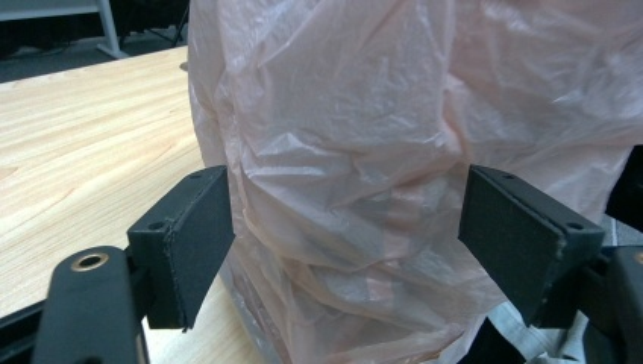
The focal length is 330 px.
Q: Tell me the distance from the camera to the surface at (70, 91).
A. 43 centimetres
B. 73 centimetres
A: A. 43 centimetres
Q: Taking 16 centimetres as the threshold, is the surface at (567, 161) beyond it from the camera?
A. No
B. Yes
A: A. No
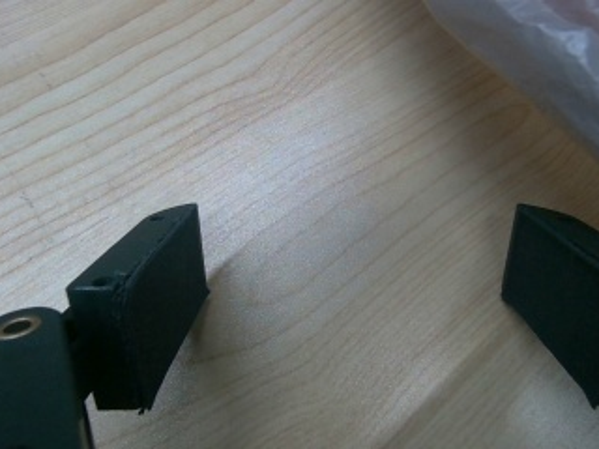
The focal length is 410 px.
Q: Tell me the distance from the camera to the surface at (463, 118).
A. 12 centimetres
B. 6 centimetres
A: A. 12 centimetres
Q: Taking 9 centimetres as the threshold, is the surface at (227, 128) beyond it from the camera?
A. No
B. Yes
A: B. Yes
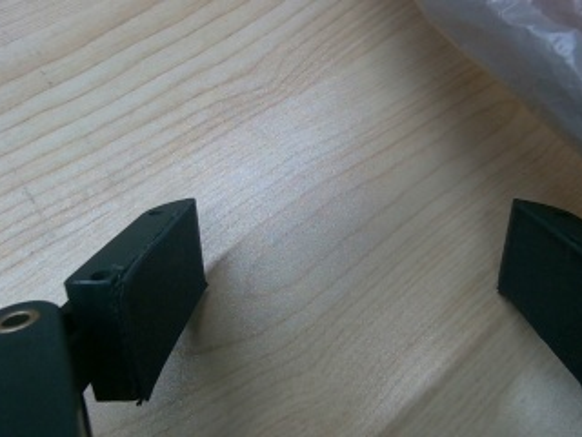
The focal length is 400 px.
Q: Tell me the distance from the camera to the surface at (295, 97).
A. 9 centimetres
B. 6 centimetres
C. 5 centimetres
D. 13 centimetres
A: D. 13 centimetres
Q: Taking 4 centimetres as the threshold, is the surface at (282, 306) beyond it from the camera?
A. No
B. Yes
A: B. Yes
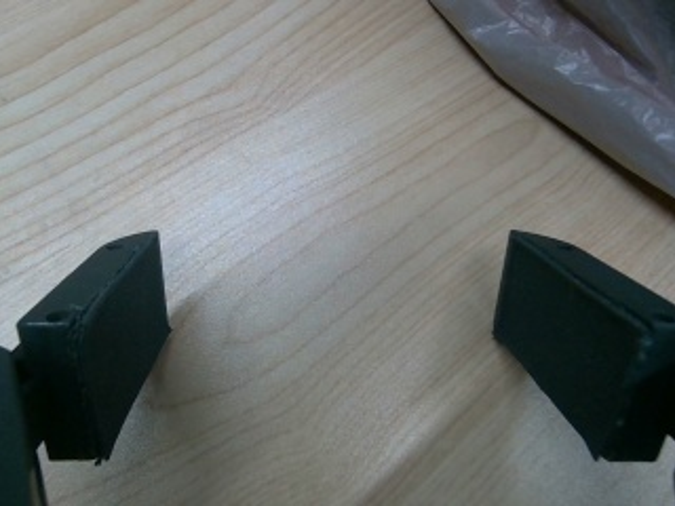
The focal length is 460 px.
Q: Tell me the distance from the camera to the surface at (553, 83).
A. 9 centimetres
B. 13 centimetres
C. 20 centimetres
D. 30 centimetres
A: B. 13 centimetres
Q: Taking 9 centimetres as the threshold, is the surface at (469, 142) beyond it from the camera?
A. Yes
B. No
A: A. Yes
